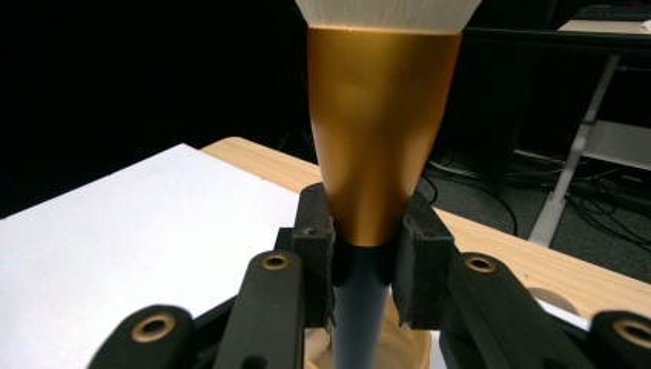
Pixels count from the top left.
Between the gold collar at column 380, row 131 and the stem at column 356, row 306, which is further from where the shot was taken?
the stem
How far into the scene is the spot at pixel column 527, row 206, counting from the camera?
~145.1 cm
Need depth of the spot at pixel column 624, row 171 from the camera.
~146.5 cm
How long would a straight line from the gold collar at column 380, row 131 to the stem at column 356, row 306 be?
~5.1 cm
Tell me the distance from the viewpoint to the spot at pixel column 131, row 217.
~40.1 cm
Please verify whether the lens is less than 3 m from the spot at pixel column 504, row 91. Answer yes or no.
yes
